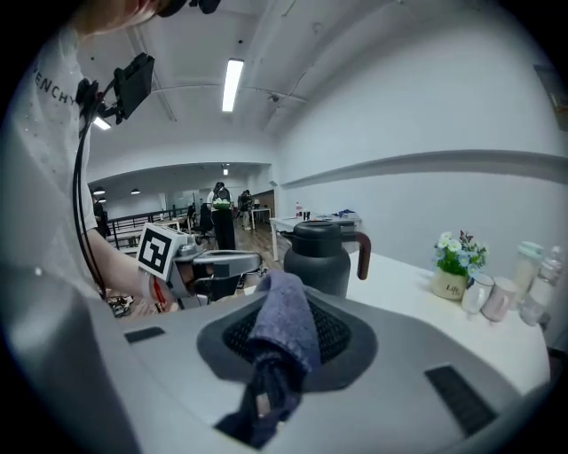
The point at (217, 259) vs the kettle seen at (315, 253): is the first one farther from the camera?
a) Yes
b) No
b
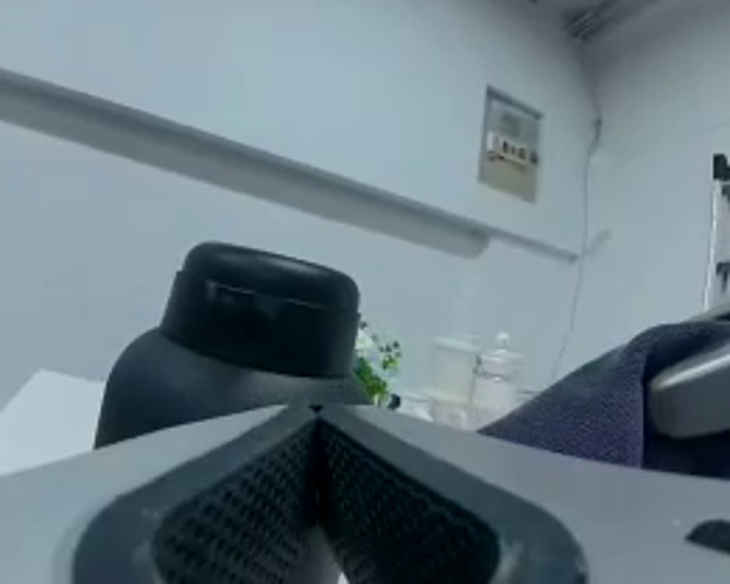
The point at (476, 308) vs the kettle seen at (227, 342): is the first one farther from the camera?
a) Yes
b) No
a
